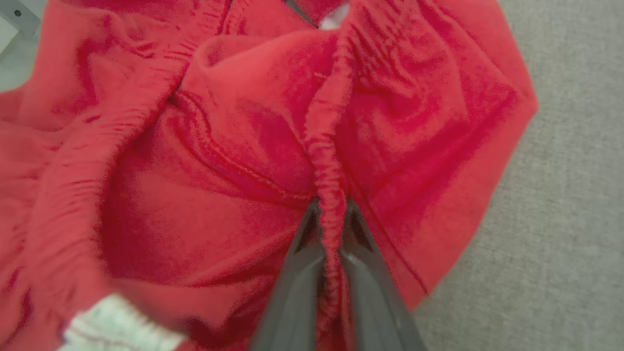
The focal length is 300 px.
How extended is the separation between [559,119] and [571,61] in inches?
1.13

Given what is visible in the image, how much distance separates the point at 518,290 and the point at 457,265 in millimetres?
17

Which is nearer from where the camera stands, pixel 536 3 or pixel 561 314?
pixel 561 314

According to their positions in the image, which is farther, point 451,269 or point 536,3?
point 536,3

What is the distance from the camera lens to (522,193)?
0.088m

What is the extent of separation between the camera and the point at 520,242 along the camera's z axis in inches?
3.24

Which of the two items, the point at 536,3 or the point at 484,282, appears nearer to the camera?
the point at 484,282

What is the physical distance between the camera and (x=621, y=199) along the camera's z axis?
0.272 feet

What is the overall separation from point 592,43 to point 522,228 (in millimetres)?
85

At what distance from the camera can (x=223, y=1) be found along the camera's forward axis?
141mm

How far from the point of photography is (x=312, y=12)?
0.134m

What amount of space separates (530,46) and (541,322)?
9.8 centimetres

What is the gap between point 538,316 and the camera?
0.075 m

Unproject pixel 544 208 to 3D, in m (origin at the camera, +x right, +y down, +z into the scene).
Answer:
(0.070, 0.010, 0.085)

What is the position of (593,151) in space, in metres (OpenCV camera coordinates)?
(0.090, -0.008, 0.090)

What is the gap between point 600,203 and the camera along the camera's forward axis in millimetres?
83

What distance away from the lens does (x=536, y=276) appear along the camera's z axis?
78 millimetres
